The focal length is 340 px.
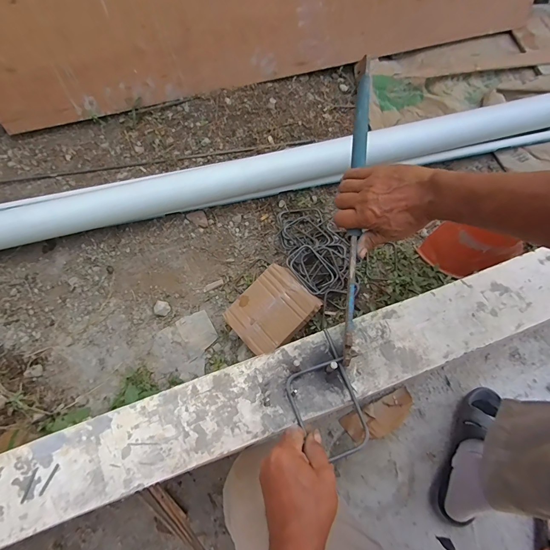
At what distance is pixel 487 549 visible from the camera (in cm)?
67.3

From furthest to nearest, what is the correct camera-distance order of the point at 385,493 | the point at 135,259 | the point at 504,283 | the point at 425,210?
the point at 135,259 > the point at 385,493 > the point at 504,283 > the point at 425,210

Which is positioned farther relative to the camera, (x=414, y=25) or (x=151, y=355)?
(x=414, y=25)

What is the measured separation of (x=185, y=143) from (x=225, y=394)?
0.796 m

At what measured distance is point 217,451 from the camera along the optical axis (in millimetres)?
406

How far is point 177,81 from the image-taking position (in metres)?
0.982

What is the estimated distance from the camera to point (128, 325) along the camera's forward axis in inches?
31.38

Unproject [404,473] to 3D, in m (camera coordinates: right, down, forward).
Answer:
(0.278, 0.427, 0.730)

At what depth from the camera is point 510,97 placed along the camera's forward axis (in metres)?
1.009

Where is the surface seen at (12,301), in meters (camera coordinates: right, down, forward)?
(-0.629, 0.064, 0.814)

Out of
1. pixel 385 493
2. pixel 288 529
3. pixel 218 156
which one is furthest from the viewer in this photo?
pixel 218 156

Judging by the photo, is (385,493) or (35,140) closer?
(385,493)

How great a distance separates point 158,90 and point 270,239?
1.863ft

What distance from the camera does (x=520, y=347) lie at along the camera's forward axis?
857 millimetres

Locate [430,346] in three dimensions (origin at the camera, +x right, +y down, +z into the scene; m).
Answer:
(0.211, 0.096, 0.459)

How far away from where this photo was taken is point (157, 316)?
799 millimetres

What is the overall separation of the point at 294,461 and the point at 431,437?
0.564 meters

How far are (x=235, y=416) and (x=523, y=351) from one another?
804 millimetres

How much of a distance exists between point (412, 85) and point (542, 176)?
0.892 meters

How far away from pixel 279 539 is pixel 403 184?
1.370ft

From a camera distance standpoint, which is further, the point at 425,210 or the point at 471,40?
the point at 471,40

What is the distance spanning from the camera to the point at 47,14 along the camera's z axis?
82.9 centimetres

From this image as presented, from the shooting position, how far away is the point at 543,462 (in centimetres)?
52.2
